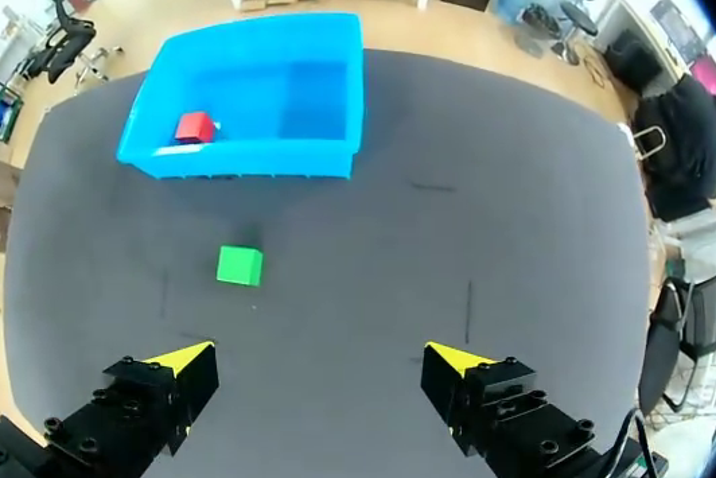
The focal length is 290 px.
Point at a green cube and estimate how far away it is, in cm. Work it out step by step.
Pixel: (241, 264)
Endpoints: (237, 283), (242, 248)
Size in the image = sqrt((242 - 237)^2 + (283 - 248)^2) = 35 px
Actual size: about 2.9 cm
Distance from the camera = focal length * actual size / size in the image = 290 * 2.9 / 35 = 24.0 cm
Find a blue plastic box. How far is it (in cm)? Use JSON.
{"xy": [277, 80], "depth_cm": 28.2}
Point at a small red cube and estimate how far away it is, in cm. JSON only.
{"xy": [197, 127], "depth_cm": 24.8}
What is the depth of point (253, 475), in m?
0.224
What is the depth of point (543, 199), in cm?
24.8
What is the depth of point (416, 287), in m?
0.246
